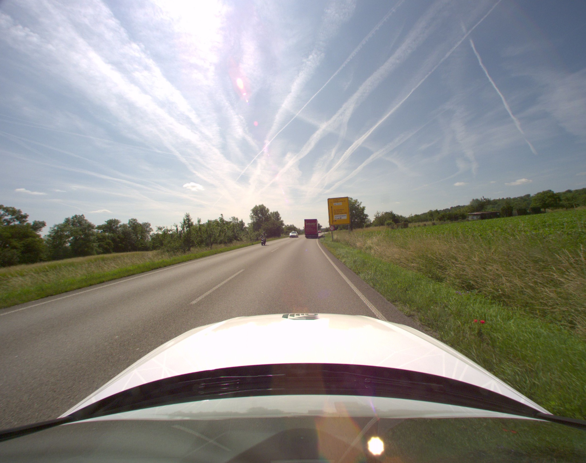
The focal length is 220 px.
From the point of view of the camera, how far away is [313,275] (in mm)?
7650

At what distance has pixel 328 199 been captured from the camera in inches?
1047

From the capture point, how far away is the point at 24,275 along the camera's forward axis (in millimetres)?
2746

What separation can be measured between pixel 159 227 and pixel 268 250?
13511 millimetres

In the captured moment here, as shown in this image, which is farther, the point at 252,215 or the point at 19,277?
the point at 252,215

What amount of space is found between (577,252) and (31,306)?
9226 millimetres

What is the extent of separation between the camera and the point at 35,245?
9.32 feet

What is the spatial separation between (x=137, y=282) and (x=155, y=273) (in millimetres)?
1642

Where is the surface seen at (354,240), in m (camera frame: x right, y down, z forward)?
(5.04, 0.86, 19.15)

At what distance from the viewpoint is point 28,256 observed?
2825 millimetres

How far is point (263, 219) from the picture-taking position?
7229 cm

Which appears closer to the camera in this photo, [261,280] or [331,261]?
[261,280]

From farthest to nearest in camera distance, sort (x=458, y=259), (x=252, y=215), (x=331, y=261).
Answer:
(x=252, y=215), (x=331, y=261), (x=458, y=259)

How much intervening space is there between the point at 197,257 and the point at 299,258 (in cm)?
676

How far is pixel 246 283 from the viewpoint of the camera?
6.50m

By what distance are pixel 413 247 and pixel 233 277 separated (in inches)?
248

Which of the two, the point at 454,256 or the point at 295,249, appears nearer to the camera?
the point at 454,256

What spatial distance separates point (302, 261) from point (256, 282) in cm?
456

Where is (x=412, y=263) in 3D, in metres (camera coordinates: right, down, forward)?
(3.68, 1.04, 6.99)

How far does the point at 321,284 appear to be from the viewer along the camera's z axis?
20.9 ft

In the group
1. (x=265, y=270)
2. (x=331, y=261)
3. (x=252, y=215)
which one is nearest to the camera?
(x=265, y=270)

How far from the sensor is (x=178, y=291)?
5770mm

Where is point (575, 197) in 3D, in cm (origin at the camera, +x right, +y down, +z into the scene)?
(9986, -1144, 7862)
